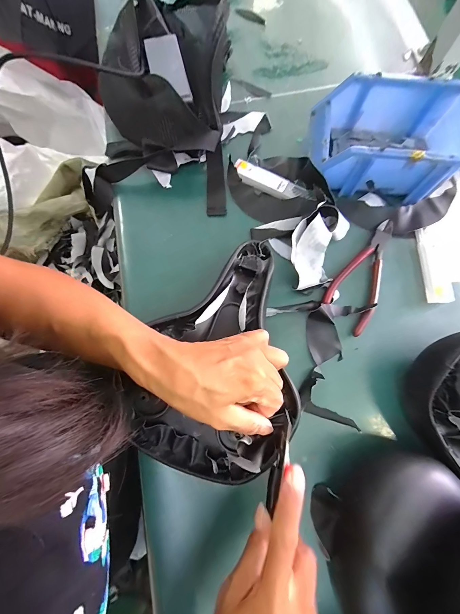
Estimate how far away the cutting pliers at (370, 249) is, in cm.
33.5
